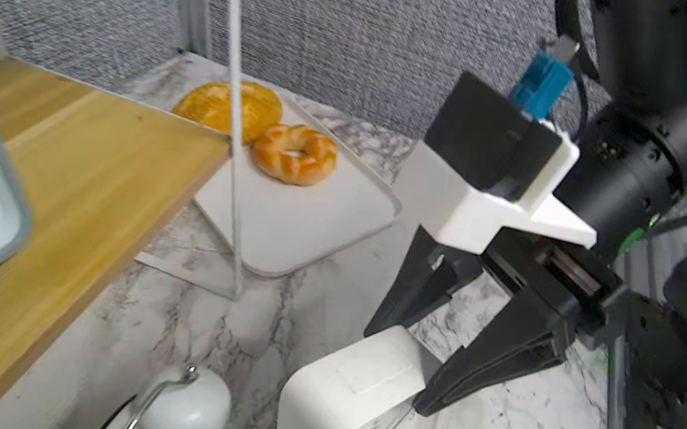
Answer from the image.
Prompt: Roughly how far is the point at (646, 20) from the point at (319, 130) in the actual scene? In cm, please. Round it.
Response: 52 cm

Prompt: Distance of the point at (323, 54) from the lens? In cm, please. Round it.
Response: 78 cm

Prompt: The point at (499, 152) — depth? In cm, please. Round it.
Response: 15 cm

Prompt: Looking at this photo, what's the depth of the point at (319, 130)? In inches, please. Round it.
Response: 27 in

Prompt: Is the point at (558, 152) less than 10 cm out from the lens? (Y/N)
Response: N

